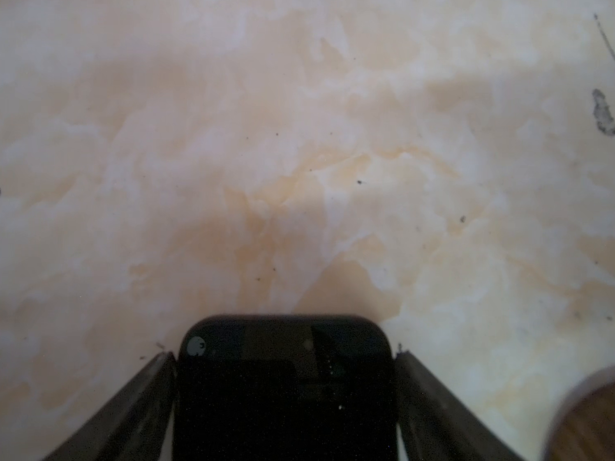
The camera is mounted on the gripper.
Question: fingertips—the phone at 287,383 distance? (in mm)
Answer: 4 millimeters

